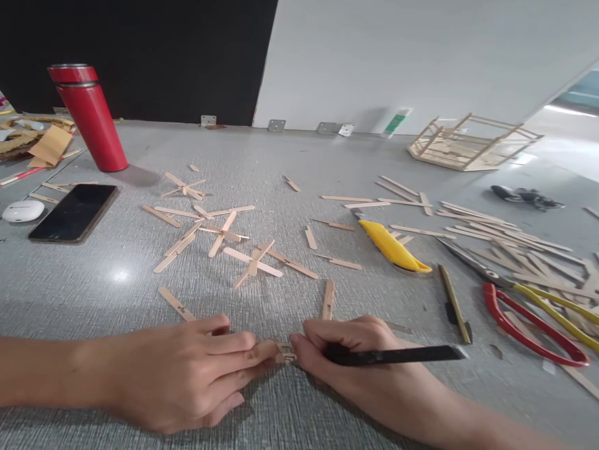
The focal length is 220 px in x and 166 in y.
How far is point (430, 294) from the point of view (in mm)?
366

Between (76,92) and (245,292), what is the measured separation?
46.0cm

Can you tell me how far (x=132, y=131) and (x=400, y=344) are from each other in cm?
78.0

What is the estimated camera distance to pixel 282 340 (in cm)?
24.9

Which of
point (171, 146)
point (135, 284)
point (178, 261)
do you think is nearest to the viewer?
point (135, 284)

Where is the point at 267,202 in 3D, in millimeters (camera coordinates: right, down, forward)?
(-57, -54, 422)

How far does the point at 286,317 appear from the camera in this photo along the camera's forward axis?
270 mm

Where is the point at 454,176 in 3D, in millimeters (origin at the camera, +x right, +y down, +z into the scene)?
(330, -152, 682)

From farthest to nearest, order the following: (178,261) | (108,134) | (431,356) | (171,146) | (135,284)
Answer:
(171,146)
(108,134)
(178,261)
(135,284)
(431,356)

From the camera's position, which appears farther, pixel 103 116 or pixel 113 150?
pixel 113 150

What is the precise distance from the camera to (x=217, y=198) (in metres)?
0.391

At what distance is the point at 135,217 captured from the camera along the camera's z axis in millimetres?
298

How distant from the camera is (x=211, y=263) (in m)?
0.284

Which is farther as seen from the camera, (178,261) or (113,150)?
(113,150)

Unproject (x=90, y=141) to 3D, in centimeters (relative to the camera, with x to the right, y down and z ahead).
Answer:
(-36.5, -20.3, 29.7)

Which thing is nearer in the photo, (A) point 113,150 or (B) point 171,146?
(A) point 113,150

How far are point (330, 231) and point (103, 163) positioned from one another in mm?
465

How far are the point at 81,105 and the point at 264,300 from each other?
474mm

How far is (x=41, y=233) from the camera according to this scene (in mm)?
214

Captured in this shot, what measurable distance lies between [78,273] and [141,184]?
245mm

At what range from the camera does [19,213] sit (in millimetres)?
210

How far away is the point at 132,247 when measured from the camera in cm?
25.9

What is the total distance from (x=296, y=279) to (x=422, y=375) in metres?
0.140
